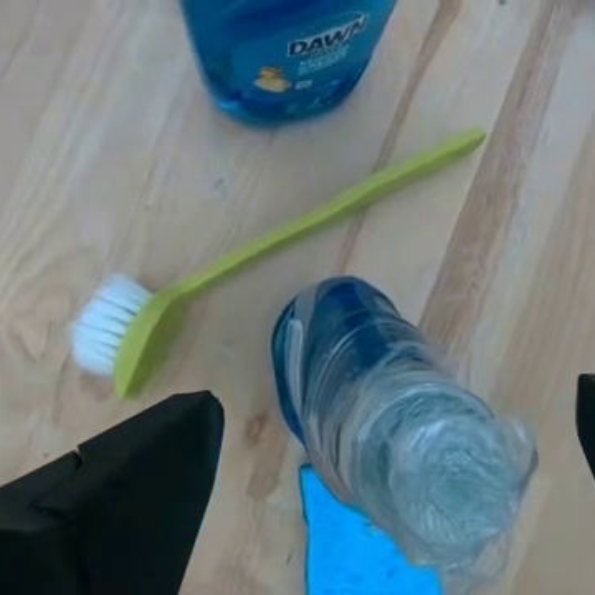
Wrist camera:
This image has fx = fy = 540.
If you convert top-origin pixel y to y-up coordinates using y' = height - y, which has the smaller y', the upright blue dish-soap bottle at <288, 57> or the yellow-green brush at <258, 250>? The yellow-green brush
With a dark bar growing down from the image's top, would the yellow-green brush at <258, 250> stay uncovered longer than the upright blue dish-soap bottle at <288, 57>? Yes
